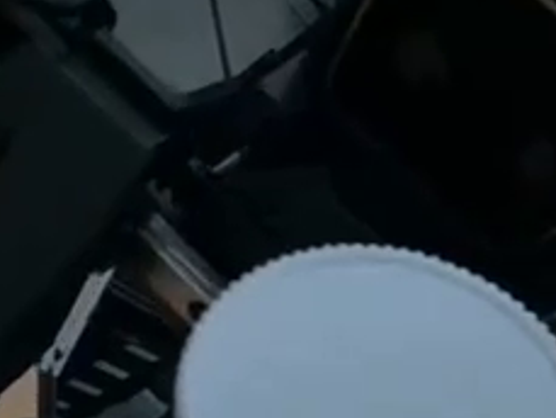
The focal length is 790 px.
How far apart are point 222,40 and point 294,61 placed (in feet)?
13.329

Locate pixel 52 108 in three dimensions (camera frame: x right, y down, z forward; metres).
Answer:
(-0.034, -0.015, 0.117)

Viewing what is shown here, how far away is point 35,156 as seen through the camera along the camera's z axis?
11.5 centimetres

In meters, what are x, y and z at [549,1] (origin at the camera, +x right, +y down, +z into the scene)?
(0.033, -0.025, 0.103)

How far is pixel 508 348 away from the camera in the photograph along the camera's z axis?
0.234 ft

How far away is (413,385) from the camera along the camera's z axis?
6.9 cm

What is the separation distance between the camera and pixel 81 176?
11.7cm

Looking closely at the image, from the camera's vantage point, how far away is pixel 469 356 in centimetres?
7.1

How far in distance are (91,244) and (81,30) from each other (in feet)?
0.120

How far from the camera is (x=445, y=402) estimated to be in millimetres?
68

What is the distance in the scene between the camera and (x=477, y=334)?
2.83 inches

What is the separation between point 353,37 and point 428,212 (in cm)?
3.1

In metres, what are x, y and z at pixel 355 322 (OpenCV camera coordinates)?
(0.007, 0.011, 0.074)

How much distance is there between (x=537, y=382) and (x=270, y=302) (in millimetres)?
25

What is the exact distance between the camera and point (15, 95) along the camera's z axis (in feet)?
0.383

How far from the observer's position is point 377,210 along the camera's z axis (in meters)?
0.136
